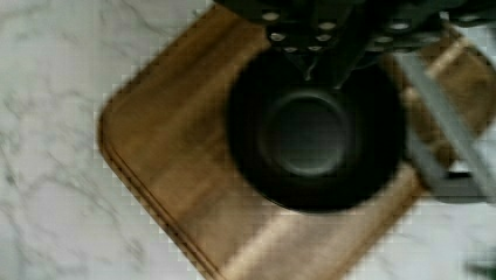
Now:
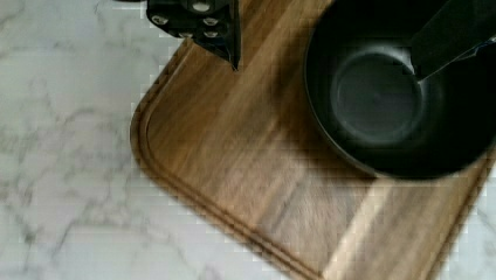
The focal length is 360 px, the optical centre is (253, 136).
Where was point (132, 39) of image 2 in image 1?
[124, 41]
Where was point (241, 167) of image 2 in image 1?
[177, 166]
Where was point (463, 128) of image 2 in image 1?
[364, 180]
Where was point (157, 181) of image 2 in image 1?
[110, 162]
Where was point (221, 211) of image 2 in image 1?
[152, 198]
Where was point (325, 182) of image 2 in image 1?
[243, 196]
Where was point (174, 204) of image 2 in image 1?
[120, 183]
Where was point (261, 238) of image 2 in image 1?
[179, 229]
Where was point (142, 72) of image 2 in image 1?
[124, 70]
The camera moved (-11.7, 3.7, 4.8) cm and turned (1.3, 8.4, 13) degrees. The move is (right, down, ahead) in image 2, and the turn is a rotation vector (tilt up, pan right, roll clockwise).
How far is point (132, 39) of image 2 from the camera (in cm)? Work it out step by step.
Match in image 1: (124, 41)
Lens distortion: small
Without the rotation = (124, 41) rotated by (-1.3, -8.4, -13) degrees = (43, 83)
Shift in x = 43 - 132 = -89 px
Pixels from centre = 43 - 253 = -210 px
Depth = (focal length · move right - pixels from centre · move ahead) / shift = (360 · (-11.7) - (-210) · 4.8) / (-89) = (-4212 - (-1008)) / (-89) = -3204 / (-89) = 36.0 cm
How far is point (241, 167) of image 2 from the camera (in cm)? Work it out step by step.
Match in image 1: (177, 166)
Lens distortion: small
Without the rotation = (177, 166) rotated by (-1.3, -8.4, -13) degrees = (130, 199)
Shift in x = 130 - 241 = -111 px
Pixels from centre = 130 - 253 = -123 px
Depth = (focal length · move right - pixels from centre · move ahead) / shift = (360 · (-11.7) - (-123) · 4.8) / (-111) = (-4212 - (-590.4)) / (-111) = -3621.6 / (-111) = 32.6 cm
